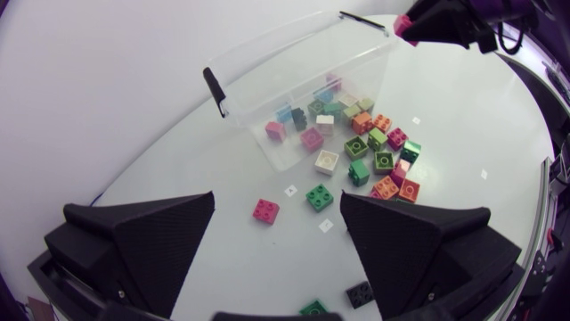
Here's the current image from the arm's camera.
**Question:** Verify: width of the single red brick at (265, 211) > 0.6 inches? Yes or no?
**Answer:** yes

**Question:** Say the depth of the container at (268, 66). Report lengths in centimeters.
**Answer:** The camera is 36.8 centimeters from the container at (268, 66).

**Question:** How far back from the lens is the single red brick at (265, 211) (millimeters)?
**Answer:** Estimated at 303 millimeters.

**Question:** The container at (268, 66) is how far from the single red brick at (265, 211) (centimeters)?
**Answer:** Just about 26.3 centimeters.

